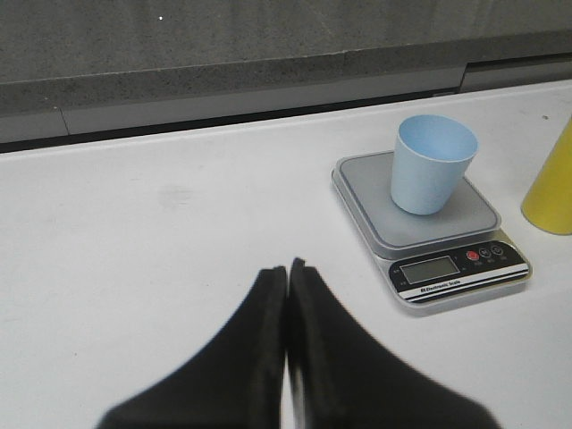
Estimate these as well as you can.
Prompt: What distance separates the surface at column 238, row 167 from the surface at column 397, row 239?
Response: 22.9 centimeters

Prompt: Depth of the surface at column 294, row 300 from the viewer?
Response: 10.6 centimeters

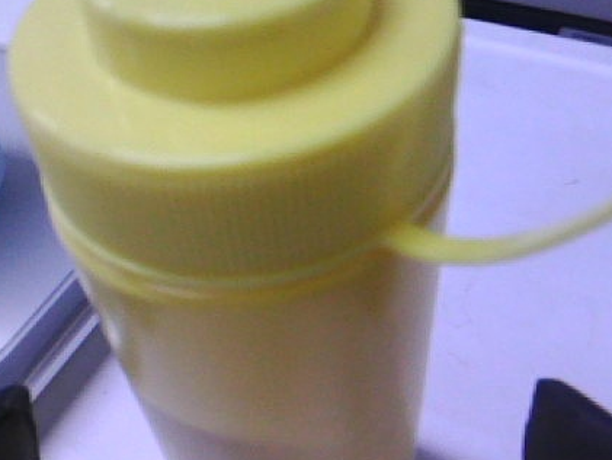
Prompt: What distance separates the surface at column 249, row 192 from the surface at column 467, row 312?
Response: 19.8 centimeters

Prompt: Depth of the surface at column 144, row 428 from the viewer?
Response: 24.0 centimeters

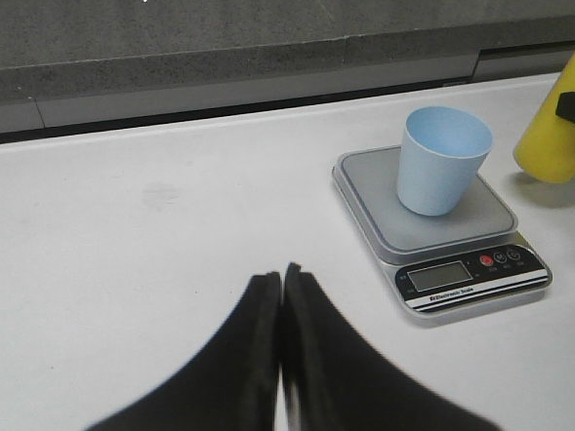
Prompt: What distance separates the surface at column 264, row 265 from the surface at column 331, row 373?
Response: 38.4 centimeters

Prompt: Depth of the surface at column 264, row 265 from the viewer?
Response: 45.6 centimeters

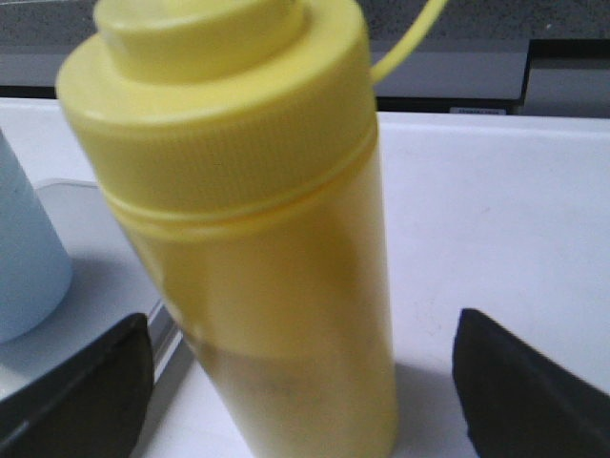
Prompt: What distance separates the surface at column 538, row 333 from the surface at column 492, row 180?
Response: 11.0 centimeters

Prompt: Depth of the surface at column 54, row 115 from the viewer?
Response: 46.4 centimeters

